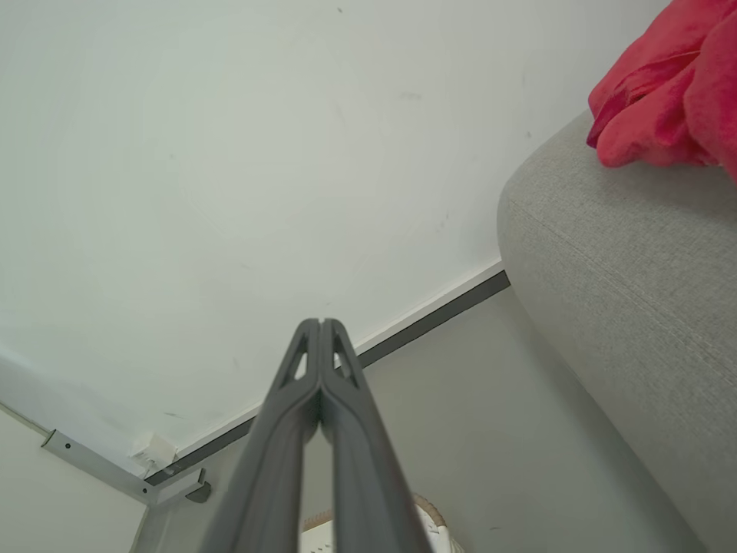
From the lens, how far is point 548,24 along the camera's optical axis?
604 mm

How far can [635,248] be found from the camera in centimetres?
28.1

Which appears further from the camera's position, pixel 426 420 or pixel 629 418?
pixel 426 420

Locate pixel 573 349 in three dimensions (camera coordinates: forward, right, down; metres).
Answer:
(0.368, 0.190, 0.069)

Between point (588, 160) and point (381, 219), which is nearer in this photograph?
point (588, 160)

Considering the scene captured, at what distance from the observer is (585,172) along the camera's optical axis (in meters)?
0.357

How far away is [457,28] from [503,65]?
0.091 m

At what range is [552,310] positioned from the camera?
0.377 m

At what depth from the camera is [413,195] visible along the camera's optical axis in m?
0.712

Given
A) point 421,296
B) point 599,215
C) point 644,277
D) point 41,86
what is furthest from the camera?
point 421,296

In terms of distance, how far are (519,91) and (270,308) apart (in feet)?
1.959

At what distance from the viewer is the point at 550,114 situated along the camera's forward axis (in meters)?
0.670

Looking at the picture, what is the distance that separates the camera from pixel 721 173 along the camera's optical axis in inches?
10.10

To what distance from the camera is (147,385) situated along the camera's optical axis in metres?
0.869

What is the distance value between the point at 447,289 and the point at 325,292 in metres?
0.256

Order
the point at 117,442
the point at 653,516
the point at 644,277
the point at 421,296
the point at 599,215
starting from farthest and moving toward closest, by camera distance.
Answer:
the point at 117,442, the point at 421,296, the point at 653,516, the point at 599,215, the point at 644,277

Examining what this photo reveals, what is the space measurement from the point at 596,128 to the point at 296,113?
1.477 ft

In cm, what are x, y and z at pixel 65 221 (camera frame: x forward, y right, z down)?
(66.1, -58.0, -10.8)

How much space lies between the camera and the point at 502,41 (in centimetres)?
61.0

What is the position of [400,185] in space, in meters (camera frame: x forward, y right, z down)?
(0.699, 0.053, -0.162)

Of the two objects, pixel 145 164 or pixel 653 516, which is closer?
pixel 653 516

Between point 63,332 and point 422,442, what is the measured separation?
82.0 centimetres

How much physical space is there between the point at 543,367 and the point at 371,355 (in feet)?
1.205
